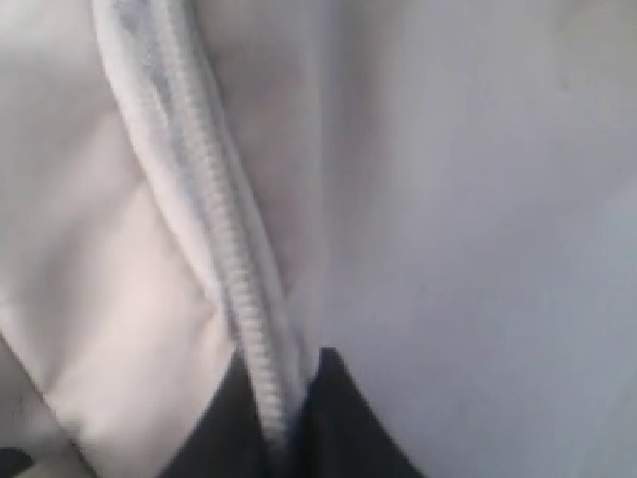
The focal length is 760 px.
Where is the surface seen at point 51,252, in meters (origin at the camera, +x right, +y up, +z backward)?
(-0.058, -0.003, -0.163)

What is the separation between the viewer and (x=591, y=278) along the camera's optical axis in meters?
0.204

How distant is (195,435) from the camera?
9.1 centimetres

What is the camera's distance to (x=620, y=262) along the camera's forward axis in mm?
207

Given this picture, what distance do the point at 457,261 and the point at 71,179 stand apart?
9.5 cm

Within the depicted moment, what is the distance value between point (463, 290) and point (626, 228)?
0.051 metres

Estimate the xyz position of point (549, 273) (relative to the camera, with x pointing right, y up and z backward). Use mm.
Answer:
(59, -9, -200)

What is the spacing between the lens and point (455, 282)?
19.2 centimetres

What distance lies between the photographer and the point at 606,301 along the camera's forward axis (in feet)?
0.671

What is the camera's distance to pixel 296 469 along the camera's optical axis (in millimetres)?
101

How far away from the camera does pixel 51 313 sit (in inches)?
6.34

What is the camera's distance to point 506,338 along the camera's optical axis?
19.3cm

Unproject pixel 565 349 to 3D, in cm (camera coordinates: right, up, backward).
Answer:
(6.2, -2.8, -19.8)

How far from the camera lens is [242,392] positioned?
10.0 centimetres
